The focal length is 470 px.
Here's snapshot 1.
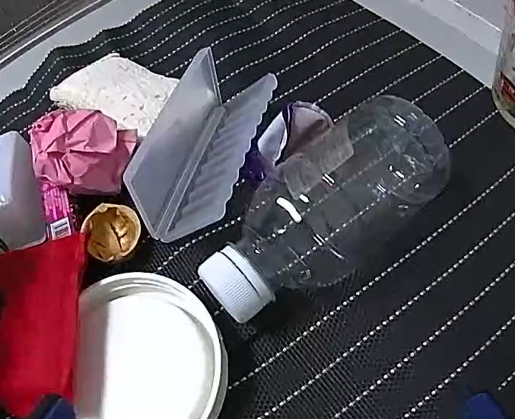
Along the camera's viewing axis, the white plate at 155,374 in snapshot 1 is twenty centimetres out.
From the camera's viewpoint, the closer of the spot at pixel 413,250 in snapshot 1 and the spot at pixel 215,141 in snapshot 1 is the spot at pixel 413,250 in snapshot 1.
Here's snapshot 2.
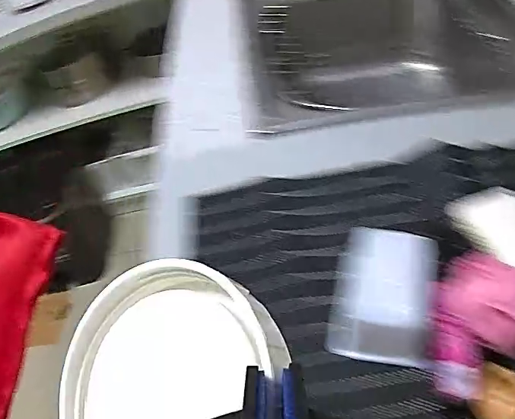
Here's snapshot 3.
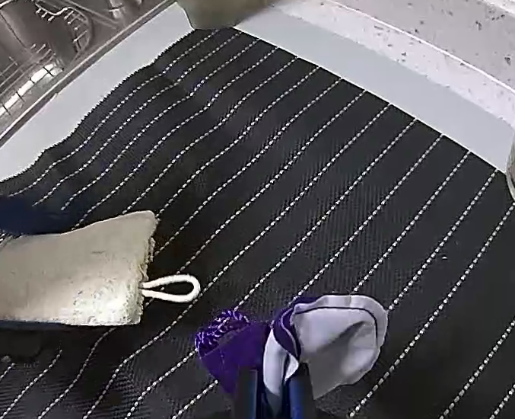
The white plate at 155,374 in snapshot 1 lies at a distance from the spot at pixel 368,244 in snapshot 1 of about eleven centimetres.
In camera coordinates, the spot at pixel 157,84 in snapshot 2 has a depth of one hundred thirty-five centimetres.
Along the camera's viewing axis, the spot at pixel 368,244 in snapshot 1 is twenty centimetres out.
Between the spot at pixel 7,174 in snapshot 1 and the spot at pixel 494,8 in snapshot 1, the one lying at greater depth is the spot at pixel 494,8 in snapshot 1.
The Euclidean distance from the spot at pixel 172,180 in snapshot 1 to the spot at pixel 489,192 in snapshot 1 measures eighteen centimetres.
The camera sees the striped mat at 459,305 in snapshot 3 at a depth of twenty-two centimetres.
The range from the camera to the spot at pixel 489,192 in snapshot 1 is twenty-five centimetres.
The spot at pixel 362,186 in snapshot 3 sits twenty-seven centimetres from the camera.
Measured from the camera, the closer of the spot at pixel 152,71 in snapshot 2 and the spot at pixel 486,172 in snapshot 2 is the spot at pixel 486,172 in snapshot 2.
